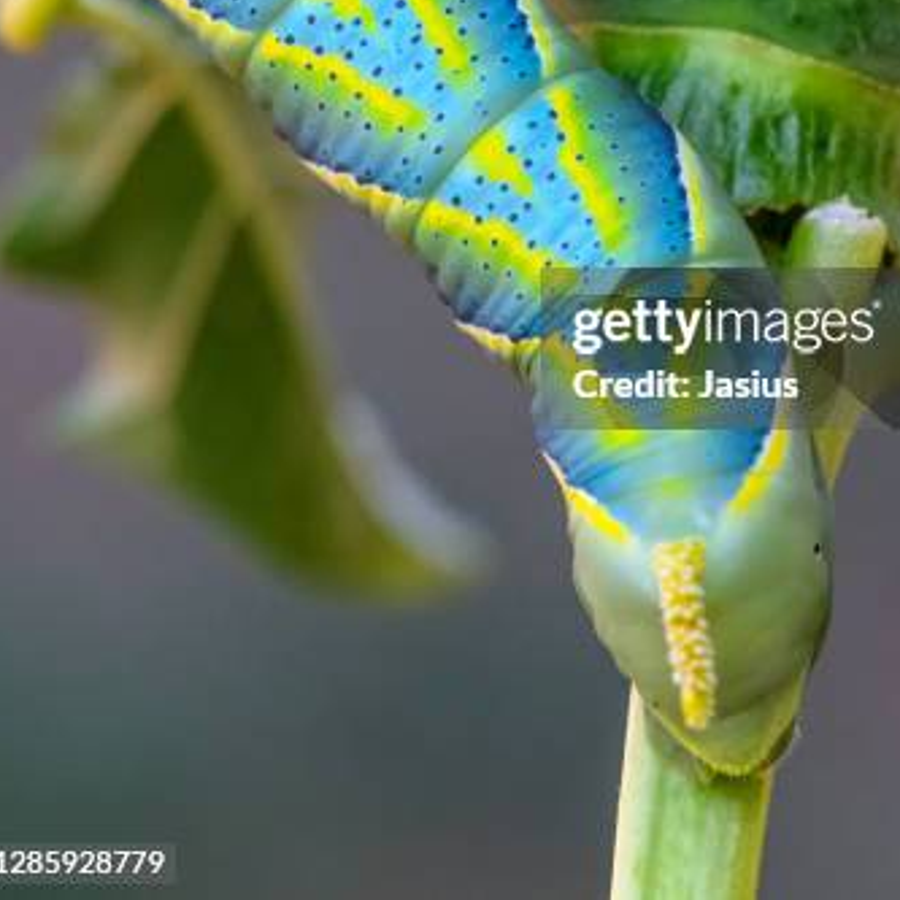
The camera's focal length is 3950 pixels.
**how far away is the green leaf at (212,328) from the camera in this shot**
29.6 cm

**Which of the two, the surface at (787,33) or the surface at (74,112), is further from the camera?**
the surface at (74,112)

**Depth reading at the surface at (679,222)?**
19.2 cm

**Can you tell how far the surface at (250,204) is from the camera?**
29.1 cm

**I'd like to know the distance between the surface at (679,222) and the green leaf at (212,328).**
11.0 cm

